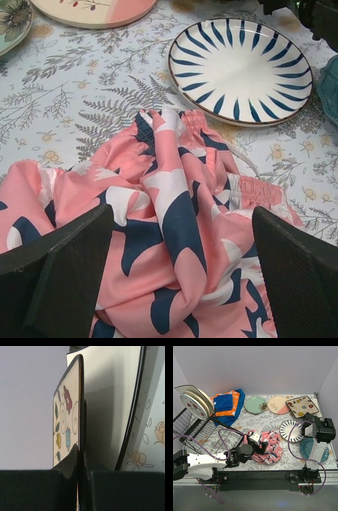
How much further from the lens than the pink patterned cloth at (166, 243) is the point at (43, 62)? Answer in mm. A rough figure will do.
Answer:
Depth difference is 211 millimeters.
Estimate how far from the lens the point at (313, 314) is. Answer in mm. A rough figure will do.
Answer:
Its depth is about 76 millimeters.
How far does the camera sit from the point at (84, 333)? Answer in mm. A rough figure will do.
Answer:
Maybe 110 millimeters.
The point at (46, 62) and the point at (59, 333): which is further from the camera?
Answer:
The farther one is the point at (46, 62).
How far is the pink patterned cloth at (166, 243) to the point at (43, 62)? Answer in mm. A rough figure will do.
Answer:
The distance is about 332 millimeters.
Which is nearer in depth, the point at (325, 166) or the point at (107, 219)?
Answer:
That's the point at (107, 219).
